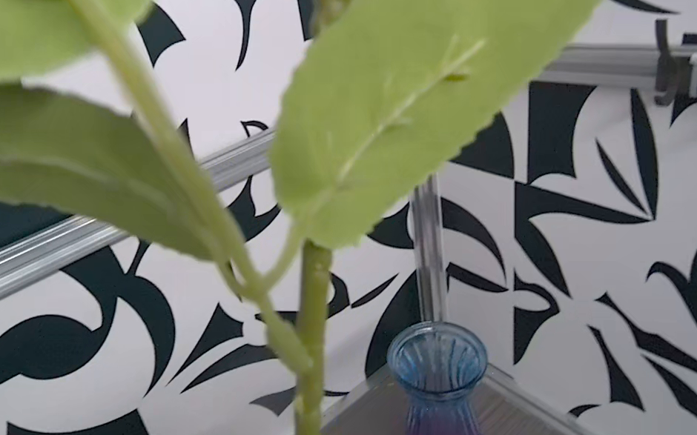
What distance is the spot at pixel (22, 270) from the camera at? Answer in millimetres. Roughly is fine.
435 mm
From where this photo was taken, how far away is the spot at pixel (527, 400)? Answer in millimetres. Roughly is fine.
784 mm
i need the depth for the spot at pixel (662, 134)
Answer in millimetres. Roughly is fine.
519 mm
